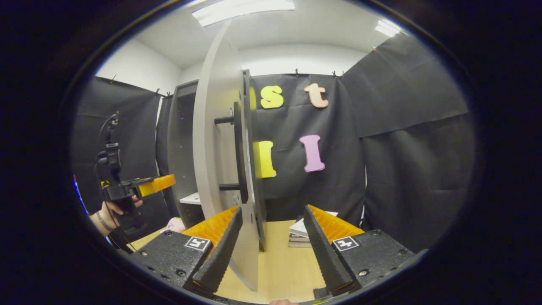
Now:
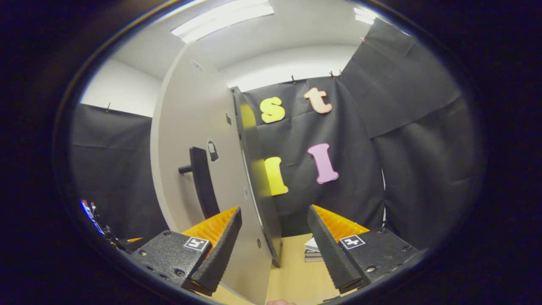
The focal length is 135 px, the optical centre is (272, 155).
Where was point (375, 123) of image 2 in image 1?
[366, 124]
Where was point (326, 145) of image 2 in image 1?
[317, 137]
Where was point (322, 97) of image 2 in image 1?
[321, 93]
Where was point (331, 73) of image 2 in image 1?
[334, 73]
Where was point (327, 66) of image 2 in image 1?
[331, 65]
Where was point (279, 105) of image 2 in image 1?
[279, 93]
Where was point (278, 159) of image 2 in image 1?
[271, 143]
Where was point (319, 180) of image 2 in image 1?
[306, 169]
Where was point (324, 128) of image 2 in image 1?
[318, 122]
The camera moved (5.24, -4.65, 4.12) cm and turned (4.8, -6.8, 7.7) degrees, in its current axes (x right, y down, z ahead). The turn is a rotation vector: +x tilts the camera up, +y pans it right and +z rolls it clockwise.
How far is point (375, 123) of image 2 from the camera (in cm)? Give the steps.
Same point in image 1: (366, 124)
Lens distortion: too large to triangulate
Depth ≈ 70.7 cm
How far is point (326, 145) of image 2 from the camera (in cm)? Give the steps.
Same point in image 1: (317, 137)
Lens distortion: small
Corrected for the turn = (317, 137) rotated by (-4.8, 6.8, -7.7) degrees = (333, 141)
Shift in x = 333 − 326 = 7 px, too small to triangulate
Depth ≈ 84.9 cm
